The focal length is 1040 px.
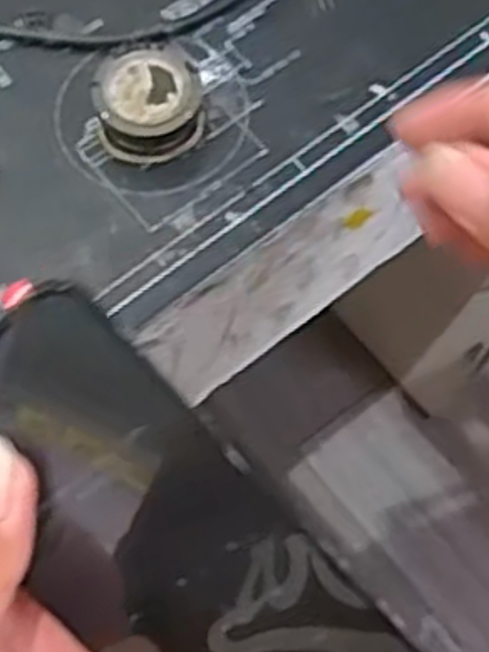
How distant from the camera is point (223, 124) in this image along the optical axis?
0.397 m

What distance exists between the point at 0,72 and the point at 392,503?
0.834 metres

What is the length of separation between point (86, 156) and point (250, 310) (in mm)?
94

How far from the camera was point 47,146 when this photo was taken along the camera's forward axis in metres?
0.389

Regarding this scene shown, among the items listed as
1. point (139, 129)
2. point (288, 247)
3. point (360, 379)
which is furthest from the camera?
point (360, 379)

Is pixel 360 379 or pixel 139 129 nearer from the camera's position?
pixel 139 129

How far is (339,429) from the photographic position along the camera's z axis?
3.802 feet

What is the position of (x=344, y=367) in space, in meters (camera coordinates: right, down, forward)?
(0.112, 0.048, 1.178)

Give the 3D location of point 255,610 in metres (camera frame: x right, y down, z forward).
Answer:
(0.005, 0.128, 0.461)

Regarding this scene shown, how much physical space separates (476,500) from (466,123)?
89.9 cm

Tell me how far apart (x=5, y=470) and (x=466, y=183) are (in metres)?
0.147

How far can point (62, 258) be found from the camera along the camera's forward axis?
1.209 ft

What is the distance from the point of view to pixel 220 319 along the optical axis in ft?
1.350

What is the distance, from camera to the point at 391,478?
1150mm

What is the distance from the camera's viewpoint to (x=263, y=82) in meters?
0.404

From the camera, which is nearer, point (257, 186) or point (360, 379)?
point (257, 186)

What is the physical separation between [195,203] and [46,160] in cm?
5.8

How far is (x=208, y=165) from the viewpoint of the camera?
15.32 inches

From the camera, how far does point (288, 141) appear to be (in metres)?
0.394

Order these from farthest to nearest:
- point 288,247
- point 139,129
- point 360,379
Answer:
point 360,379, point 288,247, point 139,129

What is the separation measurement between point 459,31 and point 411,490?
0.794 metres

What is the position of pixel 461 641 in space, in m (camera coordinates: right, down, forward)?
(0.226, 0.329, 1.081)

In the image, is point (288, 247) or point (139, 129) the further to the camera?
point (288, 247)
